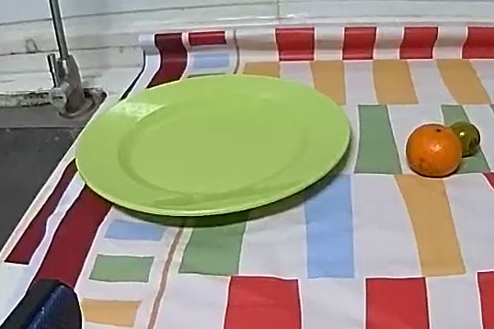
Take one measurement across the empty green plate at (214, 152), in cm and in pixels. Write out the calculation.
Actual size ≈ 22.0 cm
Opposite edges: (75, 160), (350, 131)
Size in the image = sqrt((350 - 75)^2 + (160 - 131)^2) = 277 px
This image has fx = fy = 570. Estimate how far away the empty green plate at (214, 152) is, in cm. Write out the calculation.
Distance from the camera = focal length * actual size / size in the image = 570 * 22.0 / 277 = 45.3 cm
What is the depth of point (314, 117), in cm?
48.0
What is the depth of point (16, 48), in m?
0.63
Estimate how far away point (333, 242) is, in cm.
35.8
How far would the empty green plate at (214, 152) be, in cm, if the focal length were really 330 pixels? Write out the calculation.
Distance from the camera = focal length * actual size / size in the image = 330 * 22.0 / 277 = 26.2 cm
